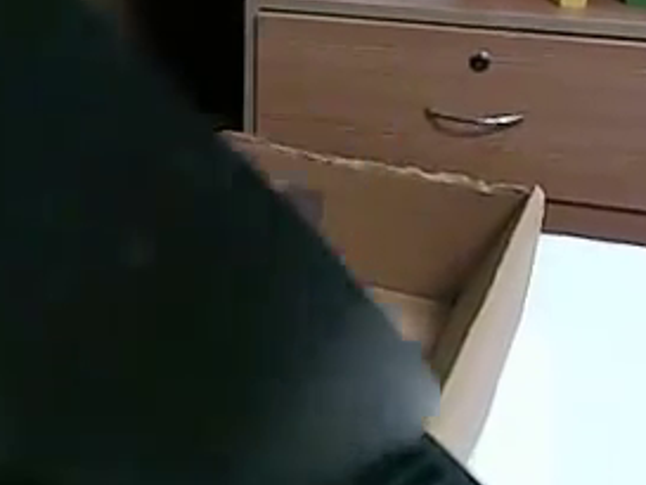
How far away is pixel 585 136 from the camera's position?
138.0 cm

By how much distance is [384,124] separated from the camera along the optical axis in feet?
4.712

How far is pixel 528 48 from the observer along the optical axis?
1.343 metres

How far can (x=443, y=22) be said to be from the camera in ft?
4.445

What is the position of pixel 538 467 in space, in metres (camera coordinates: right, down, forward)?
(0.061, 0.064, 0.311)

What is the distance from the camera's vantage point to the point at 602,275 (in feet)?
1.350

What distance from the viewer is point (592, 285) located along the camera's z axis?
1.326ft

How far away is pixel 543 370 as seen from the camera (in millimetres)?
355

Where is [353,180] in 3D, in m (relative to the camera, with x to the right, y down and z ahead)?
(0.012, -0.024, 0.415)

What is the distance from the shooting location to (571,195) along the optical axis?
1.427 metres

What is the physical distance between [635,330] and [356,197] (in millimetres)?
113

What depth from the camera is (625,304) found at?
1.288ft

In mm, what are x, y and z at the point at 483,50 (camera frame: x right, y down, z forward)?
(202, -242, 1359)
